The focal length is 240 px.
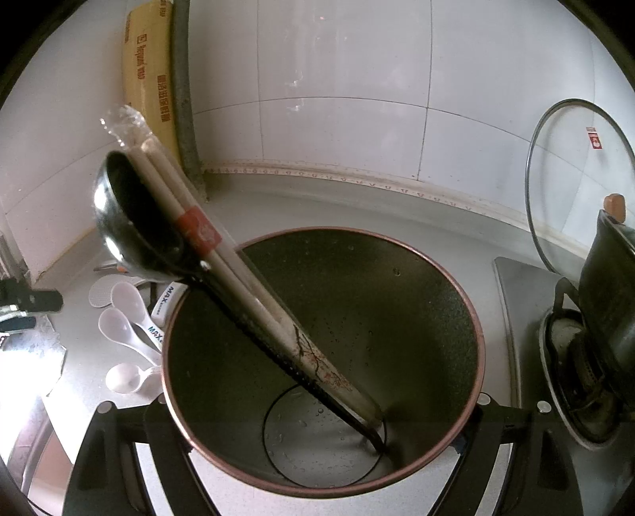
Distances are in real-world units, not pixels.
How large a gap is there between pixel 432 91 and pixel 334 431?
1.279ft

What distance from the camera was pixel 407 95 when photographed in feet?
0.835

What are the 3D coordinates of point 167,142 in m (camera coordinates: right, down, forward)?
(-0.256, -0.225, 0.322)

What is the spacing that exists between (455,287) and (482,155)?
11.41 inches

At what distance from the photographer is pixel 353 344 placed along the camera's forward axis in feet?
0.443

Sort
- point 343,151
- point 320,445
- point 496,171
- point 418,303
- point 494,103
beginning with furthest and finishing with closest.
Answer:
point 343,151, point 496,171, point 494,103, point 320,445, point 418,303

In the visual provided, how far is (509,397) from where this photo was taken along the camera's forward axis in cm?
14.1

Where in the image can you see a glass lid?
(564, 179)

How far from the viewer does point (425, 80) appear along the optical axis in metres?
0.229

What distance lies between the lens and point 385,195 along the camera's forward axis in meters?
0.343

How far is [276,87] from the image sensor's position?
32.2 centimetres

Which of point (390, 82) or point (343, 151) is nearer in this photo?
point (390, 82)

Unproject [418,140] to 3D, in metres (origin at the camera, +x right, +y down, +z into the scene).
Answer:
(0.145, -0.187, 0.290)

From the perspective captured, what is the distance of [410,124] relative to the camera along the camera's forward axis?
28.0 centimetres

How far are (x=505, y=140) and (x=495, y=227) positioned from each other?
0.427 ft

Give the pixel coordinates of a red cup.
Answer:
(480,337)

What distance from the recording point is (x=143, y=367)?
0.559 feet

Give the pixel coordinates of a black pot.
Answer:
[607,286]

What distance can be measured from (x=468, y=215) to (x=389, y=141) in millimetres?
158

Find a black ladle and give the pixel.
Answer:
(131, 214)

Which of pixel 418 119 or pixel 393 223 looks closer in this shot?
pixel 418 119
